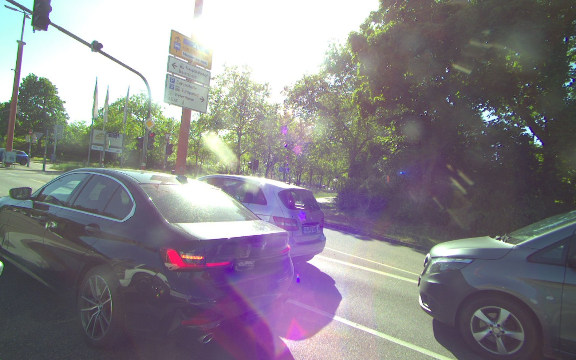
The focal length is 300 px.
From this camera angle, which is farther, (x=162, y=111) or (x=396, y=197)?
(x=162, y=111)

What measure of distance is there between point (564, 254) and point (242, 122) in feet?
124

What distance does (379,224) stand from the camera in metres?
14.2

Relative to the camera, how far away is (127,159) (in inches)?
2849

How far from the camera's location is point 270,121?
33.6m

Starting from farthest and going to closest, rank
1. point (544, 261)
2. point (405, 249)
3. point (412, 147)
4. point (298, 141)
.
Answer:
point (298, 141), point (412, 147), point (405, 249), point (544, 261)

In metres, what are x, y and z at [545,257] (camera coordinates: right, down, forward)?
(2.62, 0.76, 3.07)

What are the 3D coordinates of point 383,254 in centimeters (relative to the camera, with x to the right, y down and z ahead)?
(273, 206, 864)

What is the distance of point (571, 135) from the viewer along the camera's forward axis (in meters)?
9.13

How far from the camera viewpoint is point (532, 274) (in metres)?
3.09

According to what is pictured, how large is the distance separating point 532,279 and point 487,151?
551 inches

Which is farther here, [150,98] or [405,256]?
[150,98]

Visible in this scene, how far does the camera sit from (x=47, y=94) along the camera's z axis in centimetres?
5342

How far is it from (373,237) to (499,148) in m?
8.01

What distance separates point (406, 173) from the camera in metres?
17.3

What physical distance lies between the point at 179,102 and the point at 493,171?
14.5 metres

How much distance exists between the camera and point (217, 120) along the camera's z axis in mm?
36555

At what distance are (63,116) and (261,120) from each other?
4601cm

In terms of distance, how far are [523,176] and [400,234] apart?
645 cm

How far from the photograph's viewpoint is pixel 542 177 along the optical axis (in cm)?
1350

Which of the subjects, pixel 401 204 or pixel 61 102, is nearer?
pixel 401 204

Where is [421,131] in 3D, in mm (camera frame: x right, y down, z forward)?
(5125, -1777, 11660)

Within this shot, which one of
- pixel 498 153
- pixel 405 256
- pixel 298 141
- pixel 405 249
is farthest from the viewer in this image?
pixel 298 141
